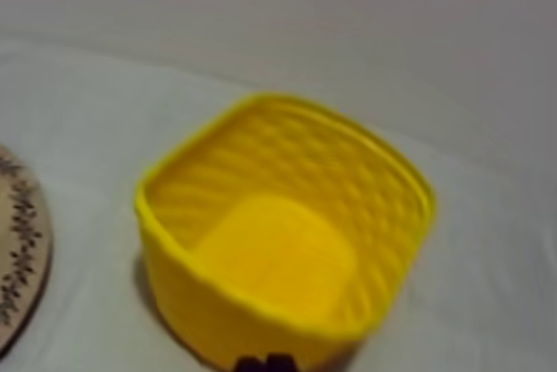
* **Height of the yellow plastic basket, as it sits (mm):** 108
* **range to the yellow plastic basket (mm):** 501
